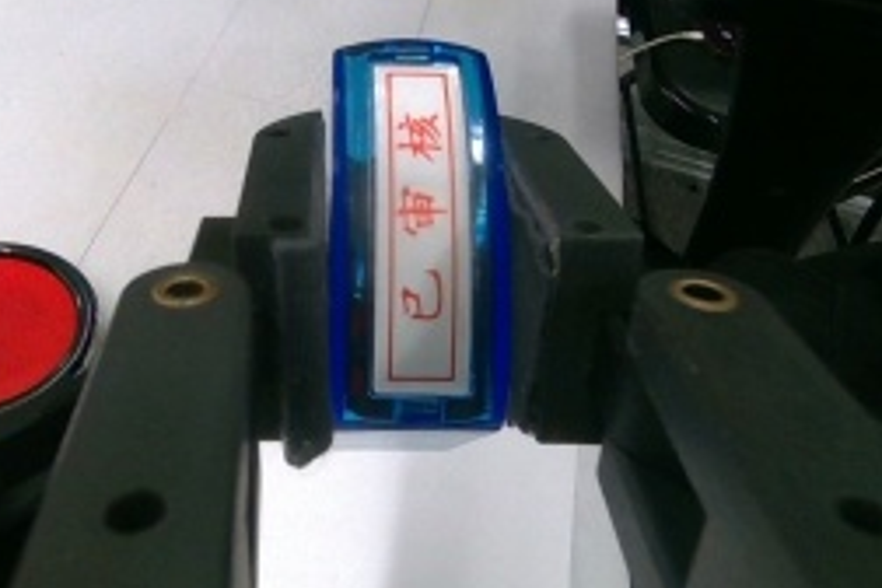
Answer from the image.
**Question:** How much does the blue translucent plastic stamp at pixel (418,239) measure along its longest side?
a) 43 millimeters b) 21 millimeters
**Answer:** a) 43 millimeters

